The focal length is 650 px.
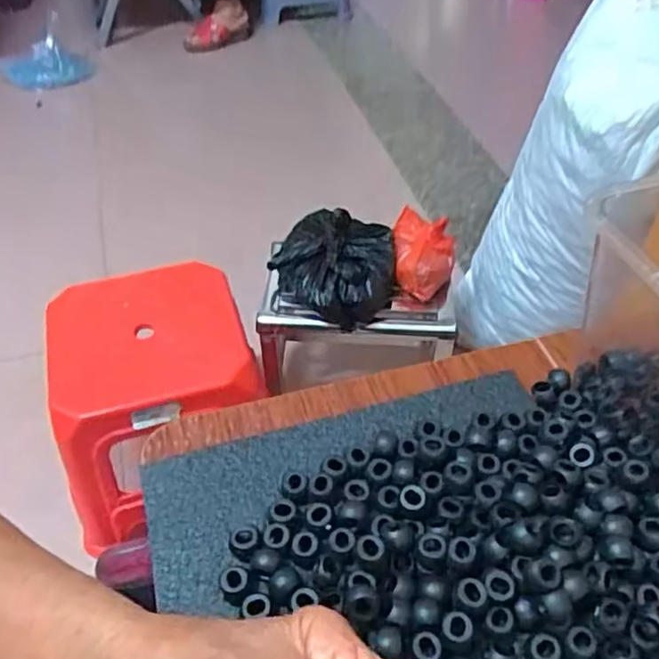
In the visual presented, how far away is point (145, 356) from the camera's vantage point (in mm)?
843

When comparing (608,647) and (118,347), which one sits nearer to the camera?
(608,647)

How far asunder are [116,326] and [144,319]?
0.127 ft

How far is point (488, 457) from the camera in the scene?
379 mm

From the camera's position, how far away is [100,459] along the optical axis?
2.610 ft

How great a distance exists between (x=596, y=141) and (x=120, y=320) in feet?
2.060

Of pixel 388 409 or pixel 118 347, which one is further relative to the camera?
pixel 118 347

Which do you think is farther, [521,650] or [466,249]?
[466,249]

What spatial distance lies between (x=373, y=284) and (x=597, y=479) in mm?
638

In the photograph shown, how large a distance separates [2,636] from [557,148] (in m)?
0.734

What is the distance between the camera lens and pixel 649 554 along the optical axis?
33.7cm

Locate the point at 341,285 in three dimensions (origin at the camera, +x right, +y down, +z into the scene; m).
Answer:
(0.017, -0.062, 0.919)

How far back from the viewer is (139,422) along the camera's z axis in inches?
30.97

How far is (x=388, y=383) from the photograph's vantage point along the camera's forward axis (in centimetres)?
44.7

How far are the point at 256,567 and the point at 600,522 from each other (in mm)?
182

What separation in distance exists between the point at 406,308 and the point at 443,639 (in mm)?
702

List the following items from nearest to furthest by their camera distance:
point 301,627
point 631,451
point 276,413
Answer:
point 301,627 → point 631,451 → point 276,413

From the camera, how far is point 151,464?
39.0cm

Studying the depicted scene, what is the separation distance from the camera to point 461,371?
458 mm

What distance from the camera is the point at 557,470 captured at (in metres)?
0.353

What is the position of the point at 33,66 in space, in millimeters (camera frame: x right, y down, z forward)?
(-869, -772, 1951)

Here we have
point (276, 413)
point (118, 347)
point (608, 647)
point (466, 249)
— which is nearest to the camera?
point (608, 647)

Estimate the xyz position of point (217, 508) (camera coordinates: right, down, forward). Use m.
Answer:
(-0.064, 0.103, 0.371)
